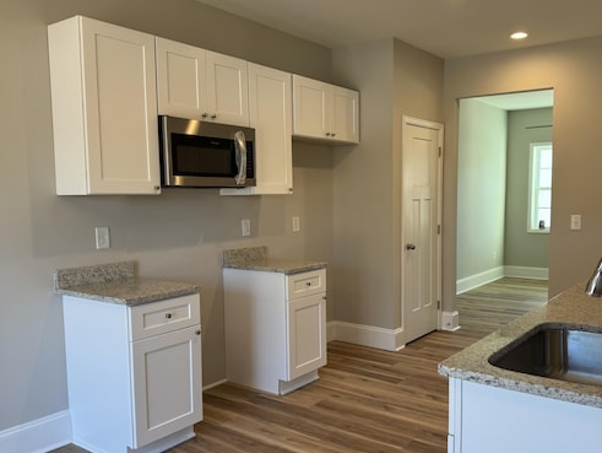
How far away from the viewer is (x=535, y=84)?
4722 mm

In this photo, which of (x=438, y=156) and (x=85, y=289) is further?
(x=438, y=156)

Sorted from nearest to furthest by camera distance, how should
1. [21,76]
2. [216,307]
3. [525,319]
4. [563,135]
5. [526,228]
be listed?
[525,319] → [21,76] → [216,307] → [563,135] → [526,228]

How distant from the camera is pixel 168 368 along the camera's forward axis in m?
2.89

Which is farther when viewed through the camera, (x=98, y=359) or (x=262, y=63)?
(x=262, y=63)

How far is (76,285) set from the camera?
9.99 feet

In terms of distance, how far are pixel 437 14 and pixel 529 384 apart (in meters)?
3.22

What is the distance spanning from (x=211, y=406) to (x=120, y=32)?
2.31 meters

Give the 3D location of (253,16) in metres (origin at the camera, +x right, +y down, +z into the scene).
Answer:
(-0.34, -1.53, 4.01)

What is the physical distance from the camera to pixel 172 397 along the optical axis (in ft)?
9.55

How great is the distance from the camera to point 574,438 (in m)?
1.30

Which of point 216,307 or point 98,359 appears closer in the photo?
point 98,359

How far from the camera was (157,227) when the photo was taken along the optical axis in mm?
3479

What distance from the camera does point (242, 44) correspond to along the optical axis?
403 centimetres

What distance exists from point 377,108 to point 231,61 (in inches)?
61.1

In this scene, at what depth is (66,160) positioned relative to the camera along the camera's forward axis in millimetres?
2908

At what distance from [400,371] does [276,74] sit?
243 centimetres

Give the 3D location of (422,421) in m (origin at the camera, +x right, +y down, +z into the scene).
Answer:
(0.75, 1.20, 3.22)

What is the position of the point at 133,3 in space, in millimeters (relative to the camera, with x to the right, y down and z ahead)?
(-999, -1332, 3325)

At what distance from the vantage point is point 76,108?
9.30 ft

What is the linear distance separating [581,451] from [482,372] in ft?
0.98

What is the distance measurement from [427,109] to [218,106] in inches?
90.8

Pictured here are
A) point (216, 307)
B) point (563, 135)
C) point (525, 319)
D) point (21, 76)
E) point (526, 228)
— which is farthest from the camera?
point (526, 228)
